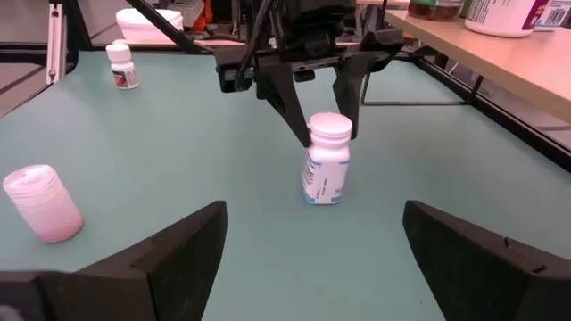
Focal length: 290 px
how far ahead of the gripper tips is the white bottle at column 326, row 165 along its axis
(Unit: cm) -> ~14.5 cm
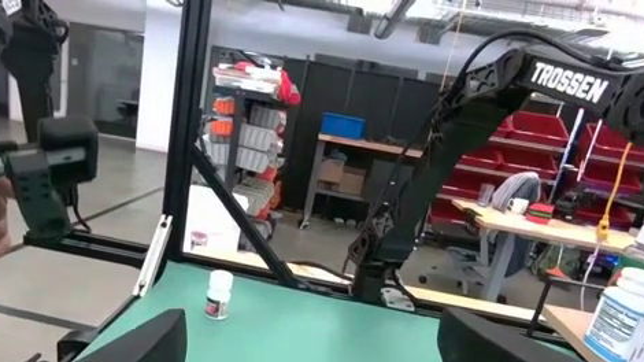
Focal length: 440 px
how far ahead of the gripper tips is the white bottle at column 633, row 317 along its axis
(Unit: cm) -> ~23.9 cm
